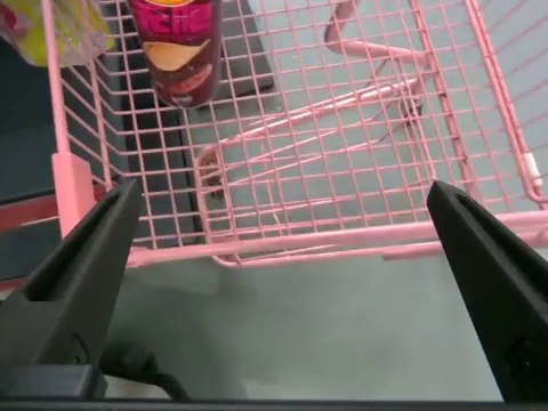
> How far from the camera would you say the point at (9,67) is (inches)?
Somewhere near 18.1 in.
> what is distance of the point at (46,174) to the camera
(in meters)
About 0.438 m from the camera.
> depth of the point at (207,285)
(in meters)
Somewhere near 0.922 m.
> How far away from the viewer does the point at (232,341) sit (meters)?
0.913 m, roughly.
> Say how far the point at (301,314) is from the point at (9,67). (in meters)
I get 0.759 m.
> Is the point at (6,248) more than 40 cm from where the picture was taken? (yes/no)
yes
